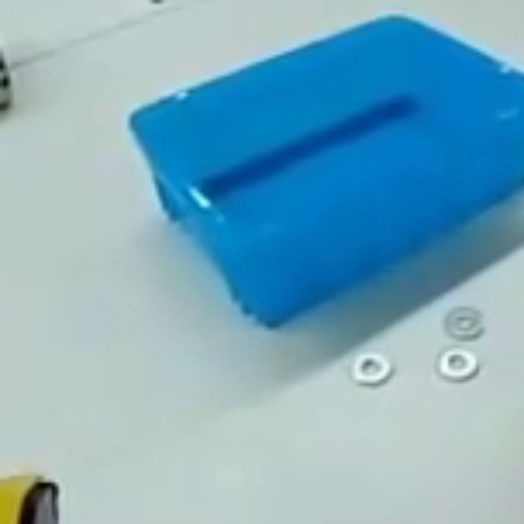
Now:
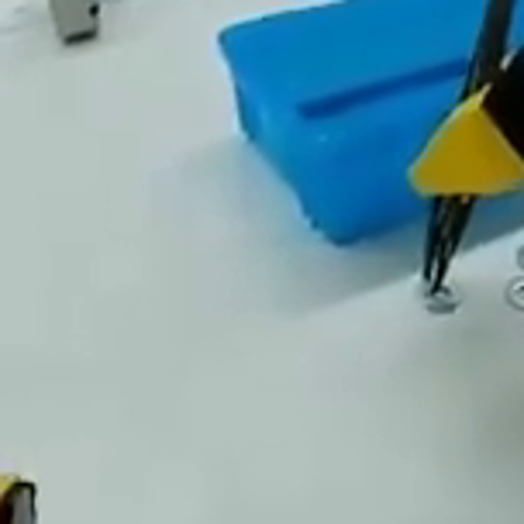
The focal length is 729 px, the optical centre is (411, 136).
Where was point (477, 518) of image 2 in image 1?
out of view
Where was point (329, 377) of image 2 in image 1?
[278, 466]
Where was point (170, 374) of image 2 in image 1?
[129, 476]
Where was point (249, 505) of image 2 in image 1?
out of view
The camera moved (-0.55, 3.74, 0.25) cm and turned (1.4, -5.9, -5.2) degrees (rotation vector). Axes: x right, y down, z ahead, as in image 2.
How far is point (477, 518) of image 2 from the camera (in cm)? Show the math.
Same point in image 1: out of view, so can't triangulate
Estimated depth ≈ 18.9 cm
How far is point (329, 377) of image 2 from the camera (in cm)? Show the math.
Same point in image 1: (278, 466)
Lens distortion: too large to triangulate
Estimated depth ≈ 23.3 cm
